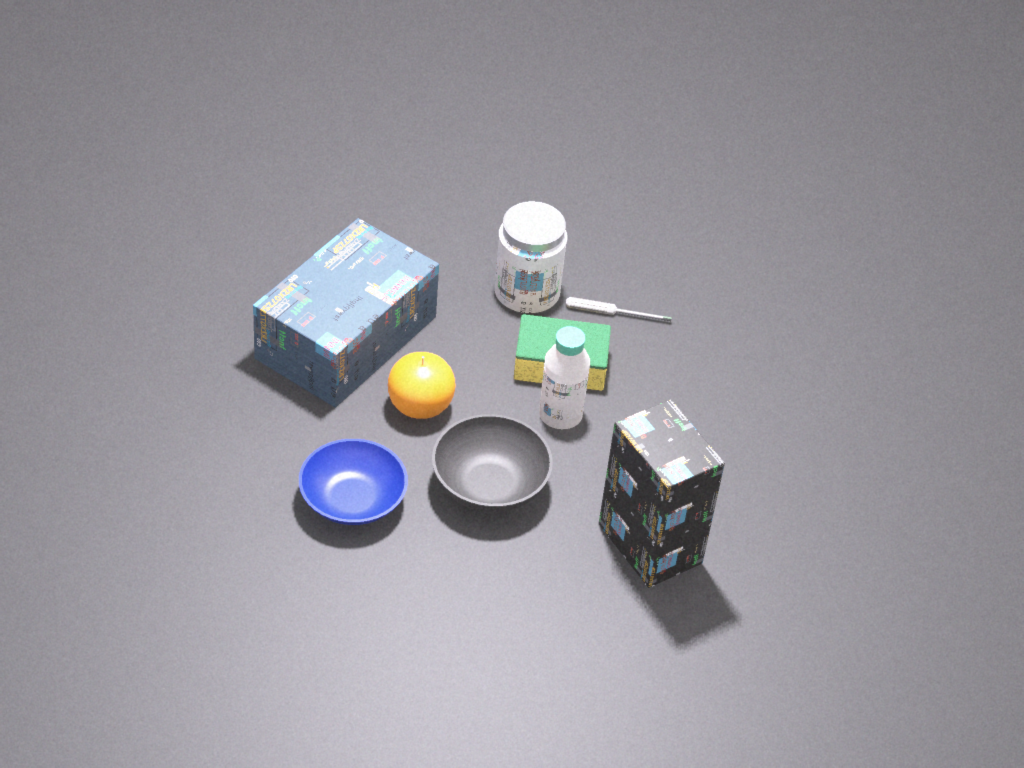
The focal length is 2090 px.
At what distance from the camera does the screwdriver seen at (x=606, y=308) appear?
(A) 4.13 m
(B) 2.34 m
B
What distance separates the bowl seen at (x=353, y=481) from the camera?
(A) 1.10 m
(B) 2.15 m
B
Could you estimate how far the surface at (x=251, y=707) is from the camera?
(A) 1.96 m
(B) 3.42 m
A
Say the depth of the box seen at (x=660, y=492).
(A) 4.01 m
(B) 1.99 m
B
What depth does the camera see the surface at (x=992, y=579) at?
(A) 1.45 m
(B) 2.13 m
B
